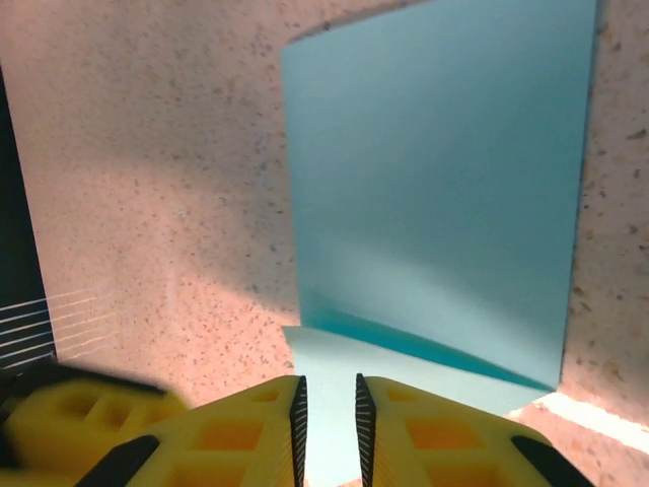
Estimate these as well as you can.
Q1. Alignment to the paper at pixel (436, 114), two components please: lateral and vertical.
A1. 1.2 in to the right; 2.2 in up

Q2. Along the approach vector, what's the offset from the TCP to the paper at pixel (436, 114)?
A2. 1.9 in

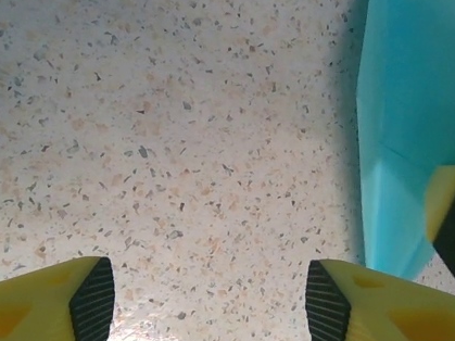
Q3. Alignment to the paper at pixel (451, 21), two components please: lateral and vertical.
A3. 4.9 in to the right; 0.8 in up

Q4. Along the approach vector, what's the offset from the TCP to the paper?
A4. 6.0 in

